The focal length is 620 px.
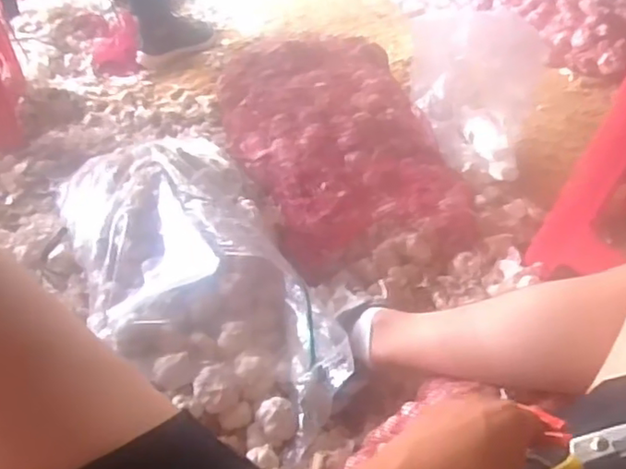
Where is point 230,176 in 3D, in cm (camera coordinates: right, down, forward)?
(-13.9, -9.7, 104.7)

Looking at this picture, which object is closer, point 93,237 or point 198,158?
point 93,237

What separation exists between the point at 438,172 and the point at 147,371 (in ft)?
2.00

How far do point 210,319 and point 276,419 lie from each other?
6.67 inches

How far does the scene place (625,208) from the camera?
116.3cm

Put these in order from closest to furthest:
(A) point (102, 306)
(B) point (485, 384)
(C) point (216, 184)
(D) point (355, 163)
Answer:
(B) point (485, 384)
(A) point (102, 306)
(C) point (216, 184)
(D) point (355, 163)

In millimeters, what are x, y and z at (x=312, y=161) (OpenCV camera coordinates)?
(-1, -130, 1108)

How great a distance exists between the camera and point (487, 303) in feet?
2.37

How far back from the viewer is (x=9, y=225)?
1.15 meters

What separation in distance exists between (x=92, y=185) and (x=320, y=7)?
4.267ft

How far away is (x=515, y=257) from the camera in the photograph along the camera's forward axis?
3.450 ft

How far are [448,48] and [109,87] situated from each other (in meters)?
0.86

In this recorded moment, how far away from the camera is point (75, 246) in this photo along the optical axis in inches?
38.99

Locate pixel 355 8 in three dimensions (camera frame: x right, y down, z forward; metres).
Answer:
(0.143, -0.751, 2.073)

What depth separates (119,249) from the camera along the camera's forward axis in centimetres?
90.4

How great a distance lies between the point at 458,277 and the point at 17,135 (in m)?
1.00

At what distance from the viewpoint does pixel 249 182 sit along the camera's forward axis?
106.0 centimetres

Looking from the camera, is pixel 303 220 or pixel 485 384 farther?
pixel 303 220

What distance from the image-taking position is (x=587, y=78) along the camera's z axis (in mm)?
1731

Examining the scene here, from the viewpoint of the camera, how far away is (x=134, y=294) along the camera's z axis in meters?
0.87

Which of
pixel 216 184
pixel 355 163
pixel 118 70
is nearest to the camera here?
pixel 216 184

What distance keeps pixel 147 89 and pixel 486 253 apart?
998mm

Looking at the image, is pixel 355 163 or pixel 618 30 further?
pixel 618 30
